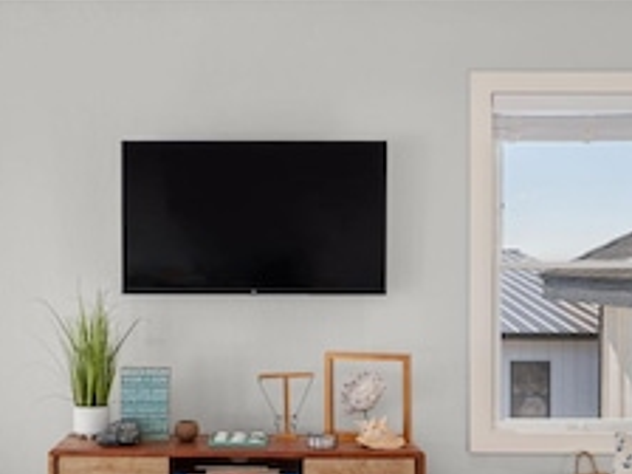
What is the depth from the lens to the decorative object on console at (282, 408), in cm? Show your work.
Edges: (285, 371), (285, 438)
Actual span parallel to the image plane ≈ 28.8 cm
Span in pixels = 438 - 371 = 67 px
Focal length ≈ 960 px
Distance from the camera = focal length * actual span / span in pixels = 960 * 28.8 / 67 = 412.7 cm
